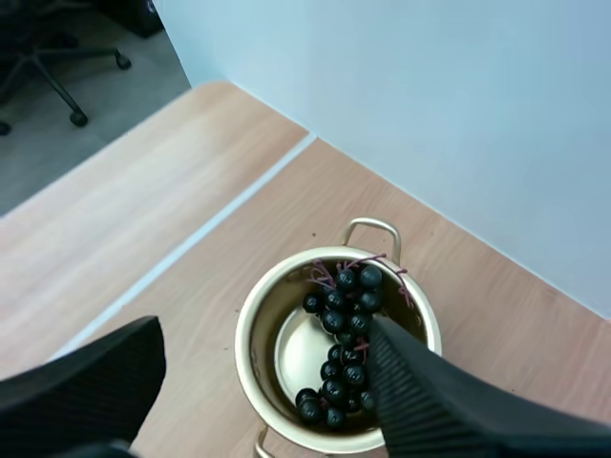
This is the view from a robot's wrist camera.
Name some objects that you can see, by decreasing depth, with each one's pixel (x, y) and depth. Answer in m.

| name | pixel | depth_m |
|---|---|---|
| gold metal pot | [281, 349] | 0.360 |
| black grape bunch | [345, 303] | 0.325 |
| black office chair | [102, 392] | 0.083 |

